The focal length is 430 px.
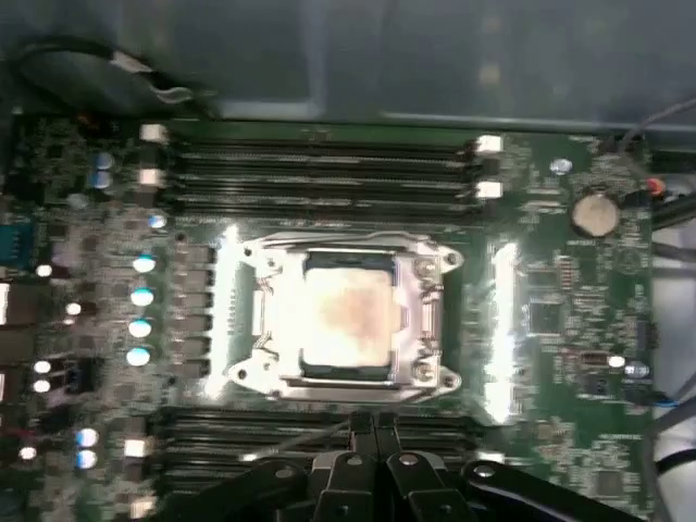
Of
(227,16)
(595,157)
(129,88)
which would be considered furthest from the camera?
(595,157)

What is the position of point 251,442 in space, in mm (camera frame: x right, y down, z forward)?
(-42, 79, 192)

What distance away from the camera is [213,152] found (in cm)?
20.1

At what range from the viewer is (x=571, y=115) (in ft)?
0.63

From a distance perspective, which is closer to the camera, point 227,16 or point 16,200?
point 227,16

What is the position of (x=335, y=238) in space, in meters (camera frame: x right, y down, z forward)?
(-0.005, -0.012, 0.199)

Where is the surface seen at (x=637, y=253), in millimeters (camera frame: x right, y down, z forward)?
(138, -6, 202)

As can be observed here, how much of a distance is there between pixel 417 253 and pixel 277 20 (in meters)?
0.11

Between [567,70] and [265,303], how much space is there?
5.95 inches

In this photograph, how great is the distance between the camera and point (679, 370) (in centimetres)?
21.1

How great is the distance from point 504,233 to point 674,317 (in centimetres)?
10.0

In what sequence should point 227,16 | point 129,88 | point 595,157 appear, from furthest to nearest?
1. point 595,157
2. point 129,88
3. point 227,16

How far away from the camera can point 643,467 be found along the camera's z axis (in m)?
0.19

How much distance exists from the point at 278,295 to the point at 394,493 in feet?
0.35

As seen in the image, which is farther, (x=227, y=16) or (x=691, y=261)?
(x=691, y=261)

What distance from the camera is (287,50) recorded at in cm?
15.2

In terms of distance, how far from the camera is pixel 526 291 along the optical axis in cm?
20.0

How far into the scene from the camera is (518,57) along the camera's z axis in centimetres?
14.9

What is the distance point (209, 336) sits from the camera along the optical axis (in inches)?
7.73

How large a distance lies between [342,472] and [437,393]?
103 millimetres

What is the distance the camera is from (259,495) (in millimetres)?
96

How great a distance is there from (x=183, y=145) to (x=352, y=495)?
169 millimetres
